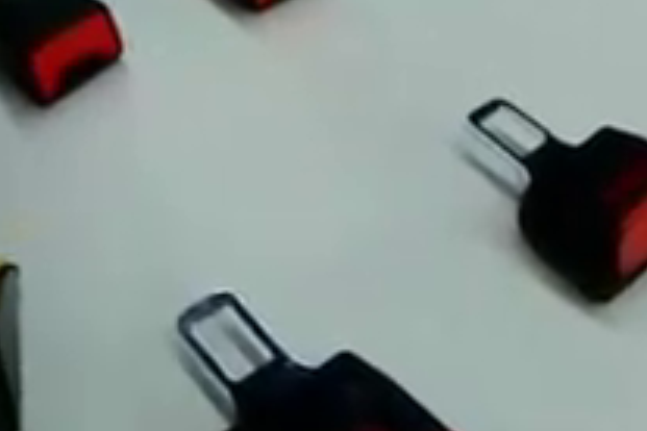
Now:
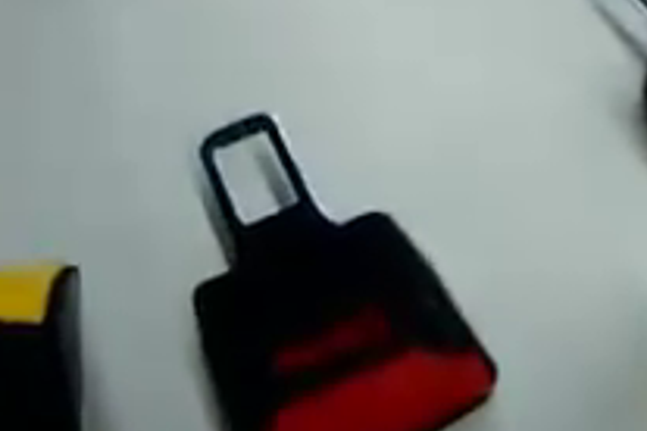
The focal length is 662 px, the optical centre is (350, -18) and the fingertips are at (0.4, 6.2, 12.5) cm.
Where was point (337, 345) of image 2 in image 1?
out of view
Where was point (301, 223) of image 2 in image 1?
[282, 373]
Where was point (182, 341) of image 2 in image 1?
out of view
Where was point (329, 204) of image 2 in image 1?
[300, 355]
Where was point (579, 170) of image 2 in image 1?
[475, 289]
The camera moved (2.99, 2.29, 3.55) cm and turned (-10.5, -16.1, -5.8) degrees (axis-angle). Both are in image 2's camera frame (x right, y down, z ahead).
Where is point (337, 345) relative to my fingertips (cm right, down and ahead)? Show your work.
Same point in image 1: out of view, so can't triangulate
Depth ≈ 10.6 cm
Right of the camera ≈ -0.2 cm
Down from the camera ≈ 6.5 cm
Offset = (right, down, depth) - fingertips = (-0.2, 6.5, 10.6) - (0.4, 6.2, 12.5) = (-0.6, 0.3, -1.9) cm
Between the fingers? yes
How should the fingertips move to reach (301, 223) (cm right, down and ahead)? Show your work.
Same point in image 1: (282, 373)
Lens distortion: too large to triangulate
Depth ≈ 13.5 cm
Right of the camera ≈ -1.0 cm
Down from the camera ≈ 5.2 cm
Offset = (right, down, depth) - fingertips = (-1.0, 5.2, 13.5) - (0.4, 6.2, 12.5) = (-1.4, -1.0, 1.0) cm
Between the fingers? maybe
